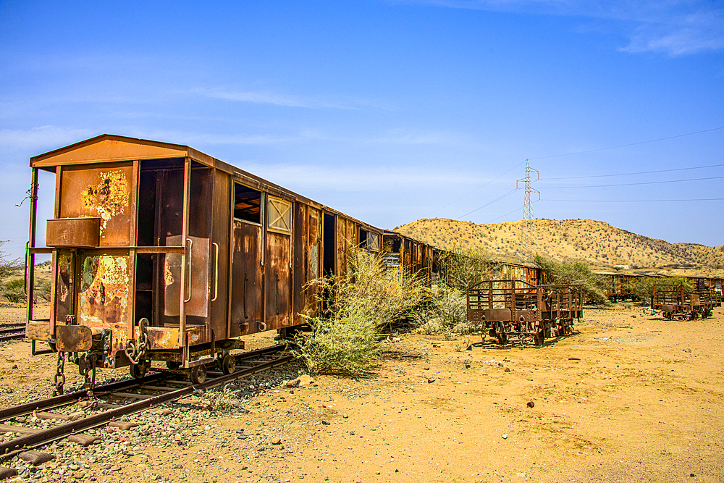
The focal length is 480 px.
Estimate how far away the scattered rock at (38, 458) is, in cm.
463.3
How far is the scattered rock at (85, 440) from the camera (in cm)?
508.6
